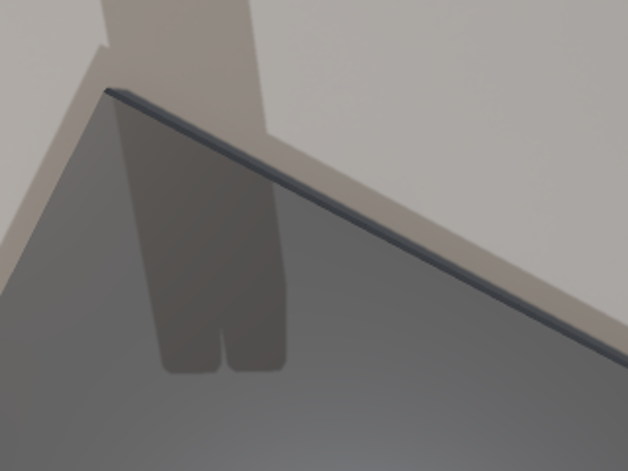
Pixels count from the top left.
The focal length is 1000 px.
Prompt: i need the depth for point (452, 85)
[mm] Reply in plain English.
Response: In camera coordinates, point (452, 85) has a depth of 123 millimeters.

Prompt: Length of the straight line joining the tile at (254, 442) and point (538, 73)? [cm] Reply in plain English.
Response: The segment joining the tile at (254, 442) and point (538, 73) has a length of 6.0 centimeters.

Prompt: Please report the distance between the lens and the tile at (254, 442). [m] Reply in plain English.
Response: In camera coordinates, the tile at (254, 442) has a depth of 0.133 meters.

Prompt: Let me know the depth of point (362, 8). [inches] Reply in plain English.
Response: Looking through the camera, point (362, 8) is about 4.7 inches away.

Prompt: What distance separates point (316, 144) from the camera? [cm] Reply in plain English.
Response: Point (316, 144) is at a depth of 12.5 centimeters.

